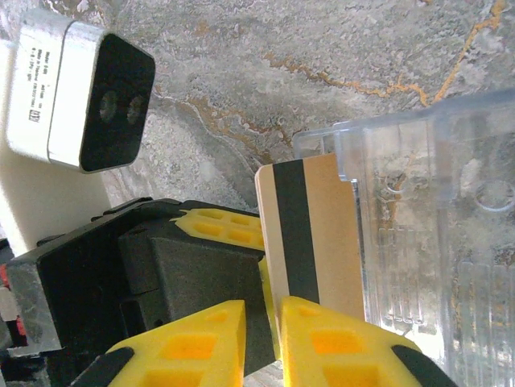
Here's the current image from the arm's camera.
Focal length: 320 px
* **required gripper move to reach the tan-yellow credit card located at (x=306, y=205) (millimeters; count left and up and forward as positive):** [-14, 28, 16]
